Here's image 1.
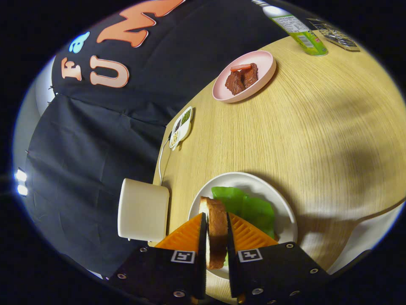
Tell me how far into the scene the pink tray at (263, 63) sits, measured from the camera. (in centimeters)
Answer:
25.7
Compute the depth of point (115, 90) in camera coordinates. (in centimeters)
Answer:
69.6
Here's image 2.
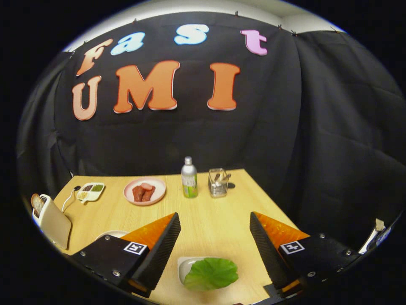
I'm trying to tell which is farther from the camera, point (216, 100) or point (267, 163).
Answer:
point (267, 163)
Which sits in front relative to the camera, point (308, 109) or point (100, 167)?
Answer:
point (308, 109)
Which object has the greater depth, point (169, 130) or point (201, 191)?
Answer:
point (169, 130)
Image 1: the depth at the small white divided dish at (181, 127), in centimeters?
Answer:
50.5
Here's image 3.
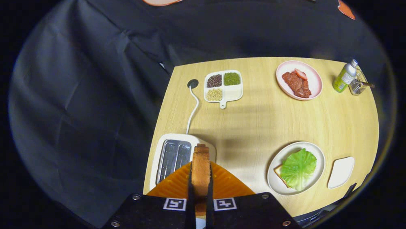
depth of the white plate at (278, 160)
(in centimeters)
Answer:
33.6
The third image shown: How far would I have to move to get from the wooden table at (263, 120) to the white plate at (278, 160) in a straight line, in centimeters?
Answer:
16.0
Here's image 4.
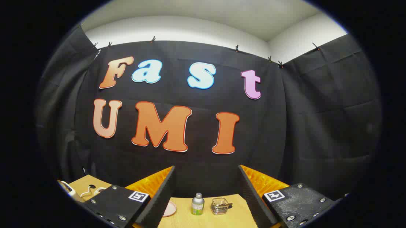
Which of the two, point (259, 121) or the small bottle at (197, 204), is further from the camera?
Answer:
point (259, 121)
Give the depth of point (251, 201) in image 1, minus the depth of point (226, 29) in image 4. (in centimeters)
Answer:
-100.8
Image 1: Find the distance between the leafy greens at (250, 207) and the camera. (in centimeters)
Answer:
15.0
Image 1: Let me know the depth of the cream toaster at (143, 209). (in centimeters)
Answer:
33.4
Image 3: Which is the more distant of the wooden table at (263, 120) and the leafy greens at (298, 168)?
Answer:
wooden table
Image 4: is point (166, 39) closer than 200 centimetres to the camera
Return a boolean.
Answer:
true
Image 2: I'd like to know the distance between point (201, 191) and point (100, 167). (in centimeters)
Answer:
75.7
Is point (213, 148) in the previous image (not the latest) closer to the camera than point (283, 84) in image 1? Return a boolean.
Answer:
false
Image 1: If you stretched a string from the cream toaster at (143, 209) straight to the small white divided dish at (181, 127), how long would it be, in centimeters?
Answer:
34.7
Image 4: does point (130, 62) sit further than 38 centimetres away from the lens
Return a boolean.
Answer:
true
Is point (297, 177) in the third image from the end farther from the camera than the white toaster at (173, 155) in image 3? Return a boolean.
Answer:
true
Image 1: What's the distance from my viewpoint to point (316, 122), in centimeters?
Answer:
13.5
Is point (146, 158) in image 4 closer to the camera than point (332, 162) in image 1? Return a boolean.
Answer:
false
